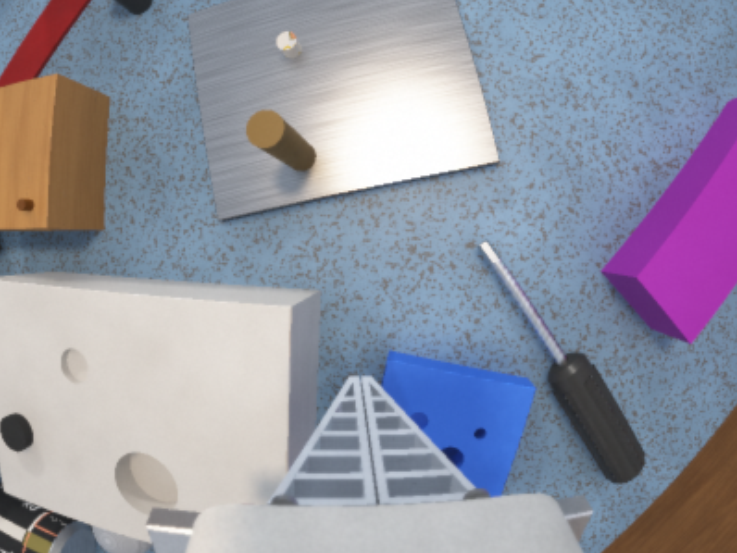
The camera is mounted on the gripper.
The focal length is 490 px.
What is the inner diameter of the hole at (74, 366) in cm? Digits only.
1.6
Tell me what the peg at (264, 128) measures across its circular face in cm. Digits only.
1.4
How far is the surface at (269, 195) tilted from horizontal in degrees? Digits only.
0
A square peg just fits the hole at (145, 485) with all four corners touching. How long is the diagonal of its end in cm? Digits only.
3.2
